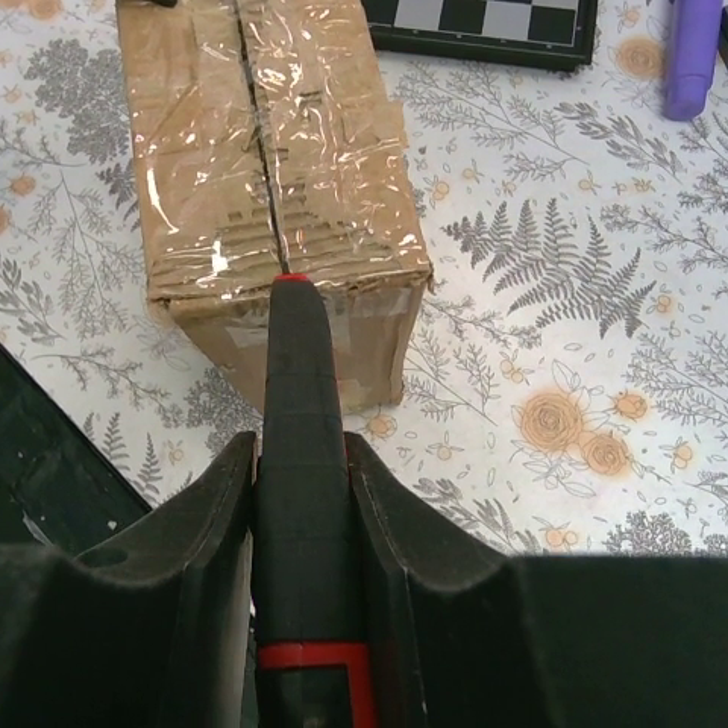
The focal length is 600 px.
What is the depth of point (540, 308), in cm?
43.2
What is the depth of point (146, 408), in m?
0.437
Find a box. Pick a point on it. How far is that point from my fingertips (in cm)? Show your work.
Where the fingertips would meet: pixel (301, 447), depth ≈ 14.9 cm
Box: pixel (267, 128), depth ≈ 23.6 cm
Ahead = object depth - fingertip depth = 23.6 - 14.9 = 8.7 cm
Right of the fingertips ≈ -1.4 cm
Down from the fingertips ≈ -11.5 cm
Total distance = sqrt(ahead^2 + right^2 + down^2) = sqrt(8.7^2 + (-1.4)^2 + (-11.5)^2) = 14.5 cm
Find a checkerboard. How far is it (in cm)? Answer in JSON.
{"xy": [546, 34], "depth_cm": 46.7}
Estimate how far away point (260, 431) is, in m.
0.425
